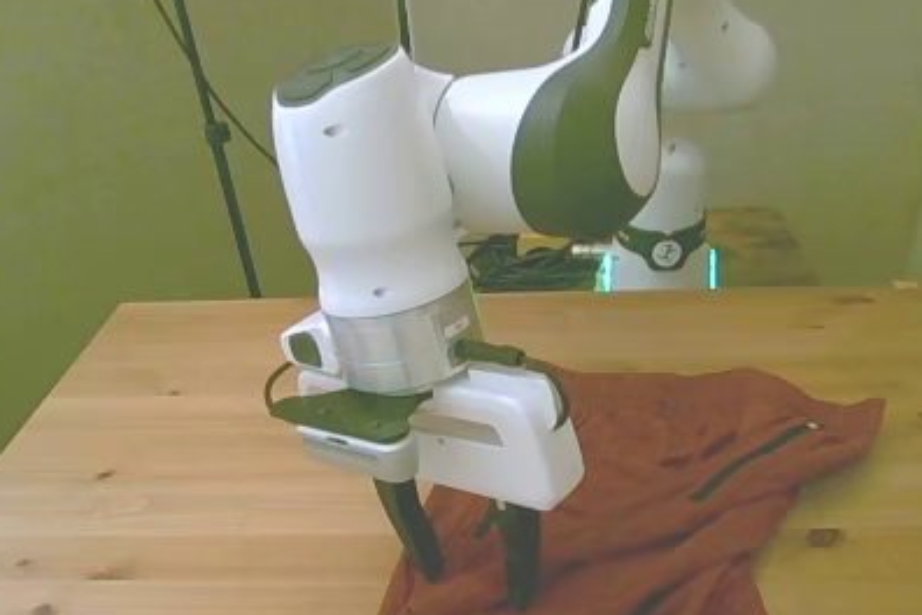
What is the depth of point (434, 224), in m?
0.487
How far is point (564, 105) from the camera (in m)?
0.480
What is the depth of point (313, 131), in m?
0.454
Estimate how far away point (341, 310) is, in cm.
49.9
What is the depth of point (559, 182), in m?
0.484
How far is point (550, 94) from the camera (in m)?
0.489
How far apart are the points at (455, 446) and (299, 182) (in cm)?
17.2
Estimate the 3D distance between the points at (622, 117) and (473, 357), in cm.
15.2
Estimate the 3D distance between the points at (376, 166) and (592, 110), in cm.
11.6
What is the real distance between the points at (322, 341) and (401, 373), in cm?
6.0
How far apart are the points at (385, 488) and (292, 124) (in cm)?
25.8
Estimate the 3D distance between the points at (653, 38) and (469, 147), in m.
0.128
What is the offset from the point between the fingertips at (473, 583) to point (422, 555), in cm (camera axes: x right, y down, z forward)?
-3.7, -1.6, 1.5
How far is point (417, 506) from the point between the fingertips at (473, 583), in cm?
6.5
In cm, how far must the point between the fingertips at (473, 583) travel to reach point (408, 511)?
6.6
